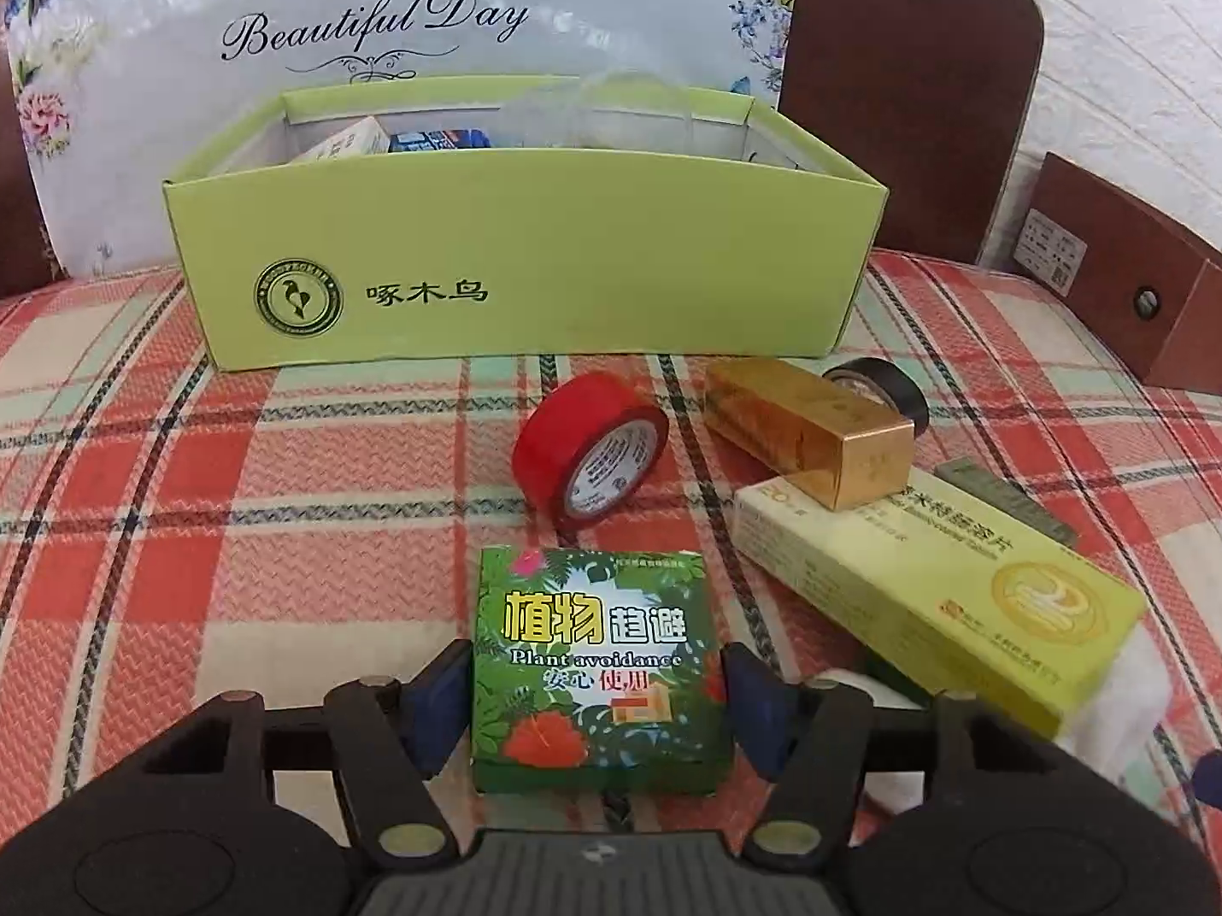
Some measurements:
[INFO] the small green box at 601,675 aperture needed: 5 centimetres
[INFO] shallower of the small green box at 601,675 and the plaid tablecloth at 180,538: the small green box
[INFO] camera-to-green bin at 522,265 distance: 22 centimetres
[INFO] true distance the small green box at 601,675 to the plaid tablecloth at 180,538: 15 centimetres
